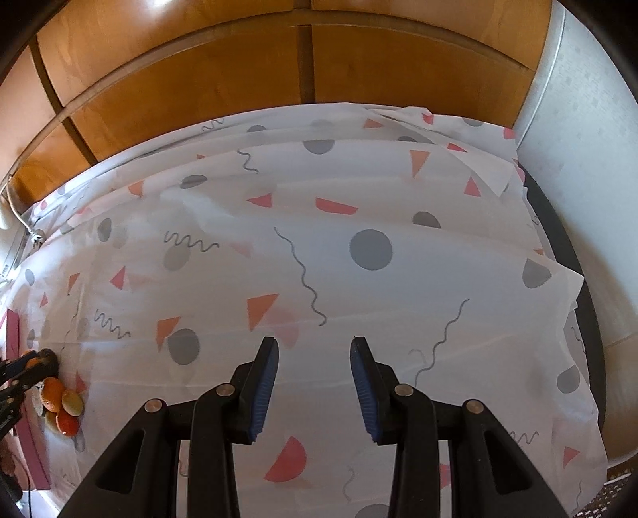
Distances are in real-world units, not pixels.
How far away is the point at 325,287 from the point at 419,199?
132 mm

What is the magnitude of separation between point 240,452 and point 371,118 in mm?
377

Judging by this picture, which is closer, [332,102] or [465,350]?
[465,350]

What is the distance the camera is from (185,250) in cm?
20.8

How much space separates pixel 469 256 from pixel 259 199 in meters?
0.18

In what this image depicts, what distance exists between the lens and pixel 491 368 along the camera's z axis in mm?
147

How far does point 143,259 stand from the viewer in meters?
0.21

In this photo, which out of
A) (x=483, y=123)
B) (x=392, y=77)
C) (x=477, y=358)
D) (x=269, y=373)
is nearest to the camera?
(x=269, y=373)

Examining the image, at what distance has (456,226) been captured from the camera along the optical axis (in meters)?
0.21

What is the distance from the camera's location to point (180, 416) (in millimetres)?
60

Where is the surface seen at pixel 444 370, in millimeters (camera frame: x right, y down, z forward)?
(94, 67, 151)

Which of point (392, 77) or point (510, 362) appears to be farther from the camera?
point (392, 77)

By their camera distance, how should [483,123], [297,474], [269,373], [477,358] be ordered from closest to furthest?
[269,373] < [297,474] < [477,358] < [483,123]

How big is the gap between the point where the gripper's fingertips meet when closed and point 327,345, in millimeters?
38

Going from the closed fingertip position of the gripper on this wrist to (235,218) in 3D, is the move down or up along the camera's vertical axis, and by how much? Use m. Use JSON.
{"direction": "up", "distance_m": 0.087}

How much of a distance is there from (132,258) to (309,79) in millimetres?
303

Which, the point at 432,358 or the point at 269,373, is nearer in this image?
the point at 269,373

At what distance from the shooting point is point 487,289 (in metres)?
0.15

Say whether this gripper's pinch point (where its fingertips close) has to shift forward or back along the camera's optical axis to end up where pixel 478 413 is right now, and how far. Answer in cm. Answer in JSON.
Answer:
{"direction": "back", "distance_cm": 7.4}

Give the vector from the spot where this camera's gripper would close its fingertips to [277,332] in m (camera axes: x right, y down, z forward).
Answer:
(-0.027, 0.002, 0.042)

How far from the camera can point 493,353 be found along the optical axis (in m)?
0.15

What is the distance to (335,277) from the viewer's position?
18.4 centimetres

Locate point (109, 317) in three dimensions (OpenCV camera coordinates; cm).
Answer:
(-20.3, 3.9, 18.0)

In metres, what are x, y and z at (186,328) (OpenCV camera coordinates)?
(-0.102, 0.040, 0.175)

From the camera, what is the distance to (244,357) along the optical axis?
164mm

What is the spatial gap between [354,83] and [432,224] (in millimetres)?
219

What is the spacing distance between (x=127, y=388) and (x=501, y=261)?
0.32 metres
